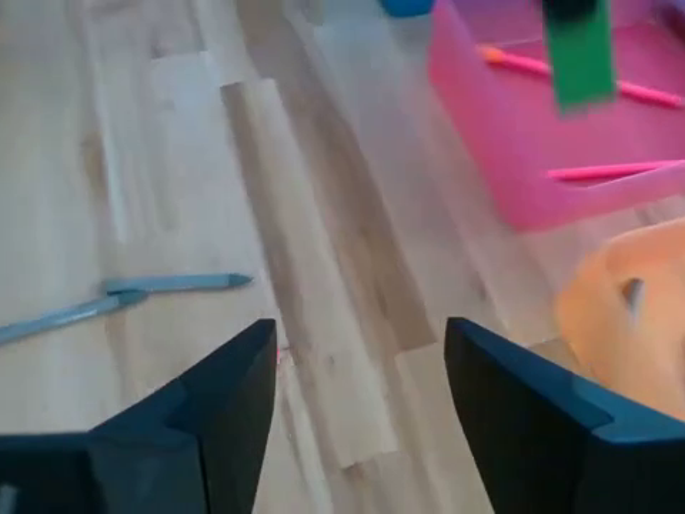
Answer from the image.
**Question:** Which sits further from the lens, the surface at (254, 444) or the surface at (310, 304)?
**Answer:** The surface at (310, 304).

**Question:** Where along the depth axis is the surface at (517, 486), counting from the camera?
**Answer:** 7.6 cm.

**Question:** What distance is the surface at (226, 451) from the camera at?
**Answer:** 6.8 cm.

**Question:** Which one is deeper in the image, the surface at (4, 159) or the surface at (601, 307)?
**Answer:** The surface at (4, 159).

**Question:** Can you tell how far the surface at (103, 387) is from the camera?
**Answer:** 24.9 cm.

**Question:** What's the length of the vector from the surface at (517, 486) to the surface at (254, 444)?
**Answer:** 4.5 cm.

